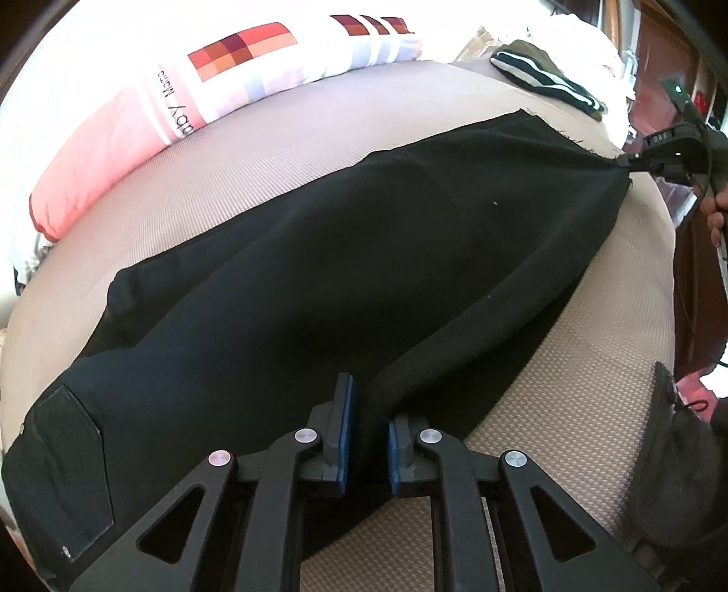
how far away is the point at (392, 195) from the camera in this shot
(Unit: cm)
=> Approximately 18.7 centimetres.
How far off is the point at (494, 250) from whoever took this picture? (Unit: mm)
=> The point at (494, 250) sits about 164 millimetres away.
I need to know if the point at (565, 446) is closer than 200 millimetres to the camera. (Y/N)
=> Y.
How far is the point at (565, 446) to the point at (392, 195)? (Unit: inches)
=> It comes to 7.6 inches.
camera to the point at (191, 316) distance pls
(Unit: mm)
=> Maybe 147 millimetres.
